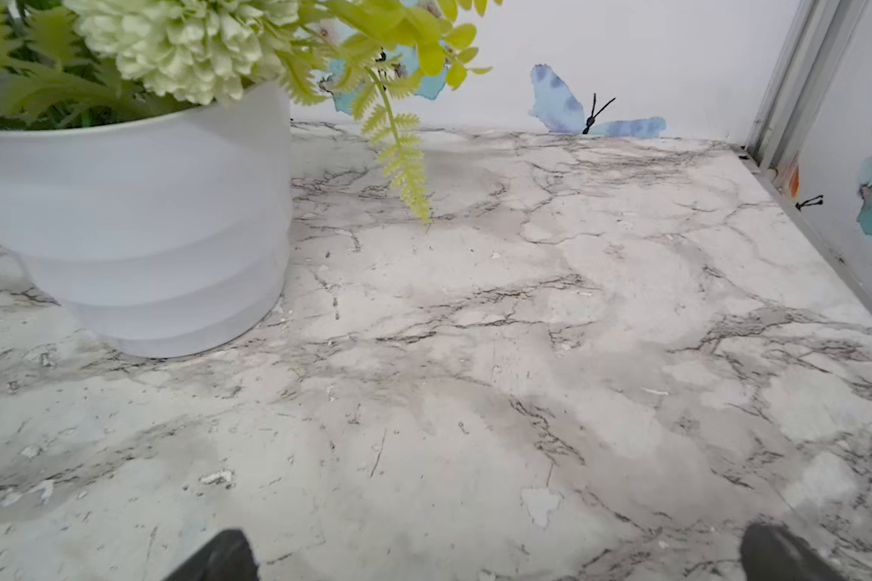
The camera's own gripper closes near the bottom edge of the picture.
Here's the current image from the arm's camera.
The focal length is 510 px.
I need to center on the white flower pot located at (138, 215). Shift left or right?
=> left
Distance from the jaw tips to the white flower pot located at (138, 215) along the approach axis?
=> 10.2 centimetres
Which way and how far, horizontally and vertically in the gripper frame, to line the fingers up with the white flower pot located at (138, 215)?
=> 12.2 centimetres to the left / 2.5 centimetres up
